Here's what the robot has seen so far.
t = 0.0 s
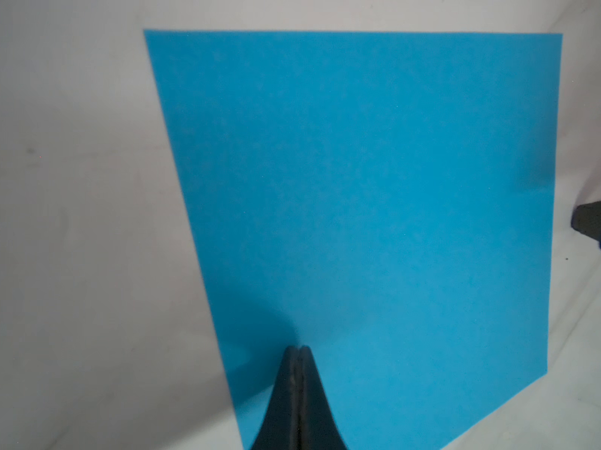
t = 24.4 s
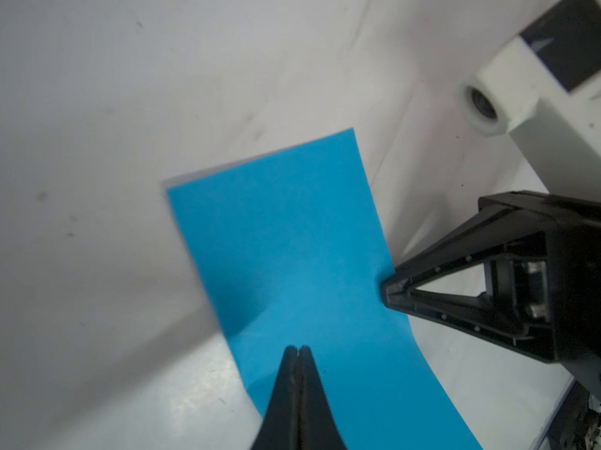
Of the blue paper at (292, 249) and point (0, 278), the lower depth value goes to point (0, 278).
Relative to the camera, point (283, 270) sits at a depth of 12.5 cm.
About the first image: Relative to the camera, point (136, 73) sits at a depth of 6.7 cm.
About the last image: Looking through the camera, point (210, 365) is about 11.3 cm away.
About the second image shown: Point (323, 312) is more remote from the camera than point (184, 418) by 2.7 cm.
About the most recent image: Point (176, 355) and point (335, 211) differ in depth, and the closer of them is point (176, 355).
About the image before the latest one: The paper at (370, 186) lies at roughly 9.9 cm from the camera.
